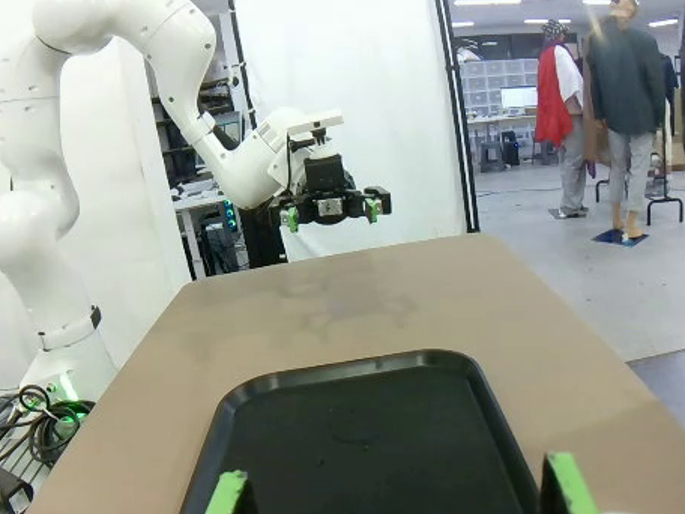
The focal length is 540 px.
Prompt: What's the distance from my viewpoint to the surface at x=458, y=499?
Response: Somewhere near 35.8cm.

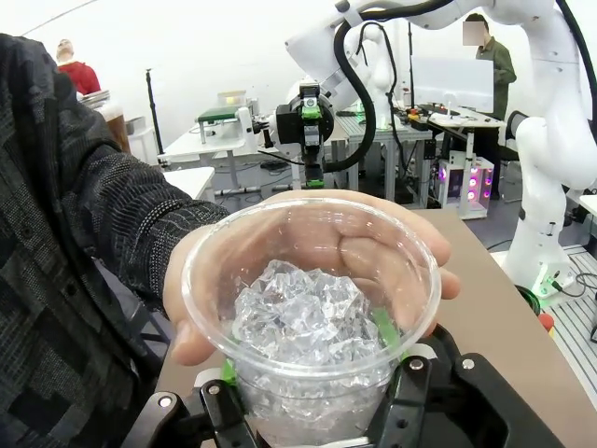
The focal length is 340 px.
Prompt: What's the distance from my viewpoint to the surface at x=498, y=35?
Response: Somewhere near 269.5cm.

